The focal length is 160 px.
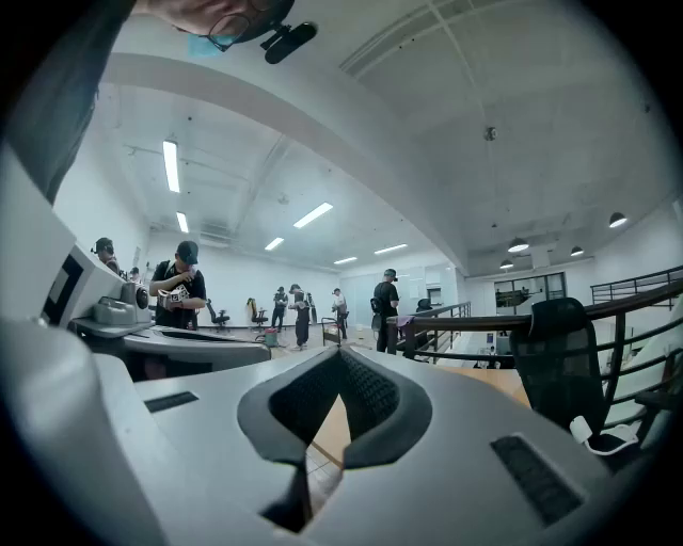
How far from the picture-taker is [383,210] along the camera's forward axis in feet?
12.71

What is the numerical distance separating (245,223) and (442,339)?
5344mm

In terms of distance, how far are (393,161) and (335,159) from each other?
71.6 centimetres

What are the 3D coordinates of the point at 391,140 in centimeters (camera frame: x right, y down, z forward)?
(57.5, -150.2, 153.5)

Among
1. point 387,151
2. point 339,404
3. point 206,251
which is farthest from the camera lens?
point 206,251

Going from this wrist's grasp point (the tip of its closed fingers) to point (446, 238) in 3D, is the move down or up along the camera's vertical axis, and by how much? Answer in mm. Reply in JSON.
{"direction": "up", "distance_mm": 625}

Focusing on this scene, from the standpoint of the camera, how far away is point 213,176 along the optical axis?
2372 mm

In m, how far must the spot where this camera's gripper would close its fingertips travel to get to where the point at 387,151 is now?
1.85

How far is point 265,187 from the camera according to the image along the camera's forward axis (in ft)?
9.73

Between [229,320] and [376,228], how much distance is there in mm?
5455

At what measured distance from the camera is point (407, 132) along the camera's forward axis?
1.61 metres

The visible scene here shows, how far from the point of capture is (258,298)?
511.6 cm

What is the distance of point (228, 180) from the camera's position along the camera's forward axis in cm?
255.5

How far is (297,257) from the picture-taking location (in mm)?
5915

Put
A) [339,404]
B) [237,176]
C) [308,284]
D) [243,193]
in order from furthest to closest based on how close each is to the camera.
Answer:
1. [308,284]
2. [243,193]
3. [237,176]
4. [339,404]

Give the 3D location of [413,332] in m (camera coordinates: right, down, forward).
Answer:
(0.514, 0.452, 1.053)

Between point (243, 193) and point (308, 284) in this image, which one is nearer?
point (243, 193)

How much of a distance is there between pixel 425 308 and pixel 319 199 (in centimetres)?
310.0

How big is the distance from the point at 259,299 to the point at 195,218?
323.9 cm

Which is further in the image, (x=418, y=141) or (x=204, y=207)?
(x=204, y=207)

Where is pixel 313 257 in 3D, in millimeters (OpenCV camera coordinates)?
(-1109, -452, 6197)

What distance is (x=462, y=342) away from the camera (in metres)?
2.84

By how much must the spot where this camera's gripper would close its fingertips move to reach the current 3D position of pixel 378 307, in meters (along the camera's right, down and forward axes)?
(0.556, 0.526, 2.236)

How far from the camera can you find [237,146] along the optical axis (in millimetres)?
1893

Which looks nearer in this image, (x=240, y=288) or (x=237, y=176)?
(x=237, y=176)

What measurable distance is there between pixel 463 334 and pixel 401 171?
13.128 ft

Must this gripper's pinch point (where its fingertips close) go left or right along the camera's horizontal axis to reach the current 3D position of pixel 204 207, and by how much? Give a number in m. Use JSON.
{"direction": "left", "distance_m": 3.441}
